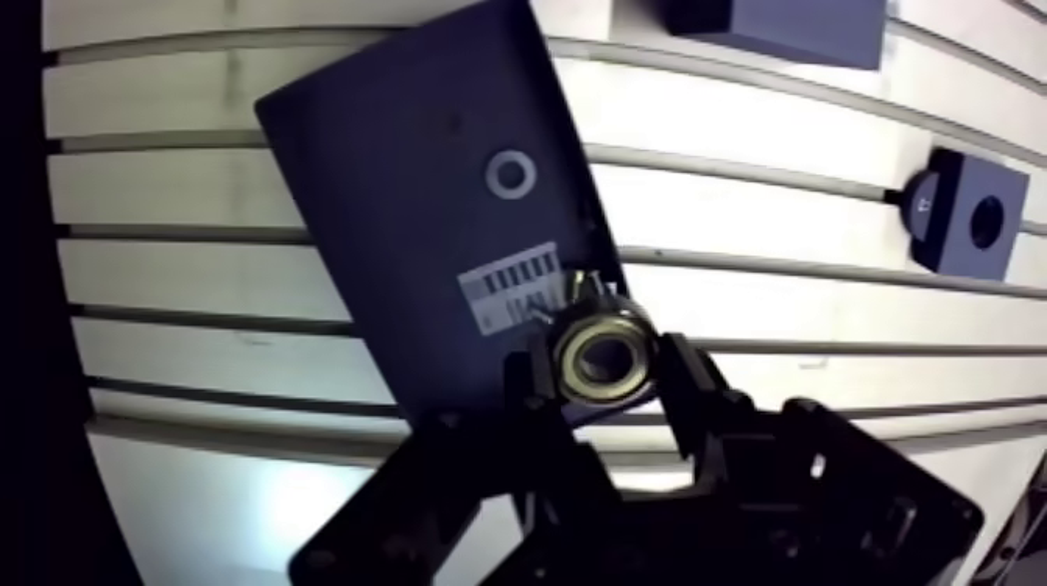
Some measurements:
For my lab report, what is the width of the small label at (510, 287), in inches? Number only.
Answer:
1.9
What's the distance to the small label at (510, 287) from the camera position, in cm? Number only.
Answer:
29.7
